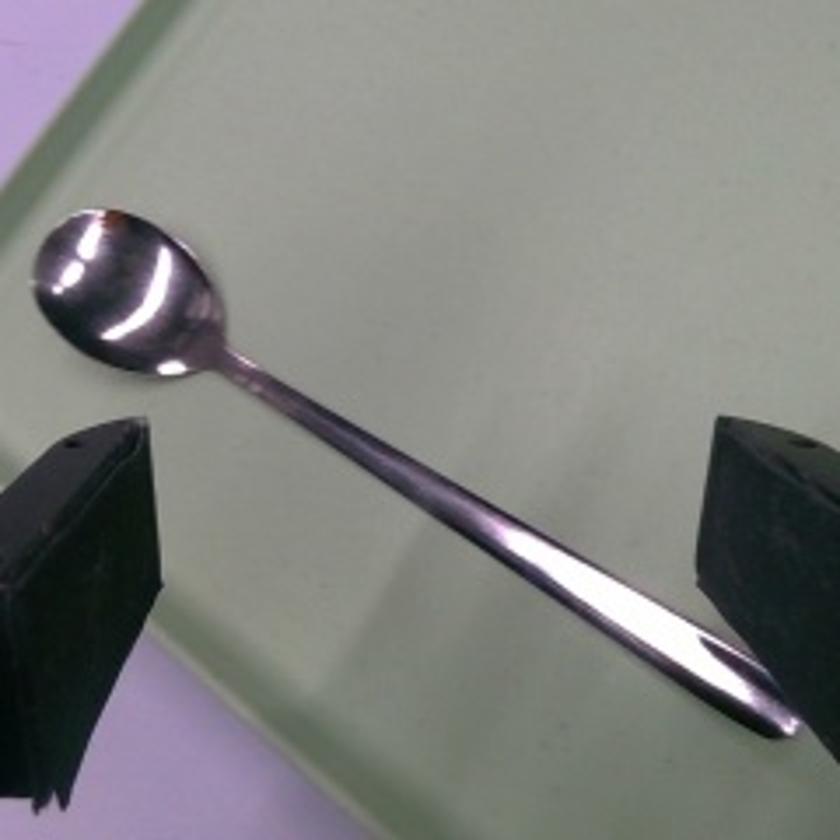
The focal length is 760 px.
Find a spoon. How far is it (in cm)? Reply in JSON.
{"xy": [379, 463], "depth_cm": 15.4}
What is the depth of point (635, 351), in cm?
14.5
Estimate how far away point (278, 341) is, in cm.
17.5
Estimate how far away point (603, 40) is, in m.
0.172
